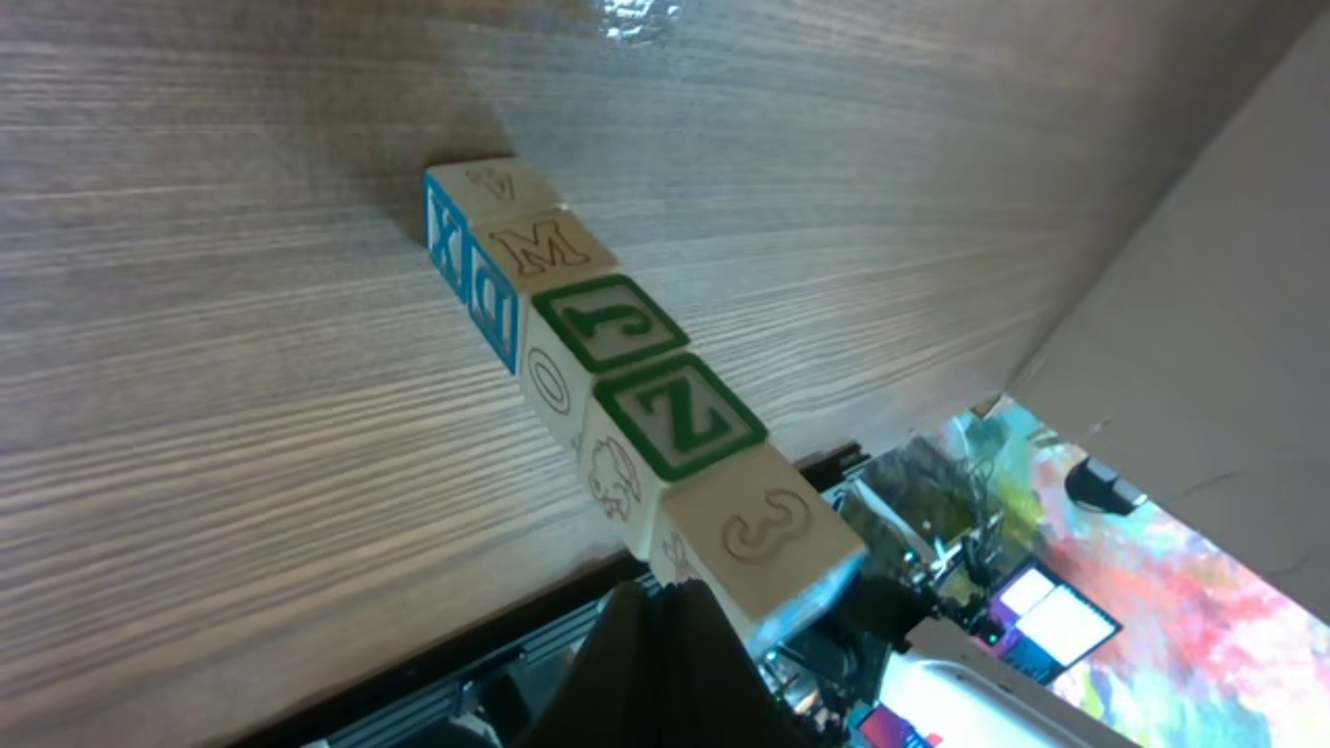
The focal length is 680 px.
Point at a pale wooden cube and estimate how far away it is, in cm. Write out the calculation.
Position in the image: (751, 537)
Endpoints: (688, 484), (820, 616)
Span in pixels = sqrt((820 - 688)^2 + (616 - 484)^2) = 187 px
True span ≈ 3.8 cm
Depth = focal length * true span / span in pixels = 680 * 3.8 / 187 = 13.8 cm
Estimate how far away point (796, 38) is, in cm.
24.2
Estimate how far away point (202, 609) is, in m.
0.25
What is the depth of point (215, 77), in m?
0.15
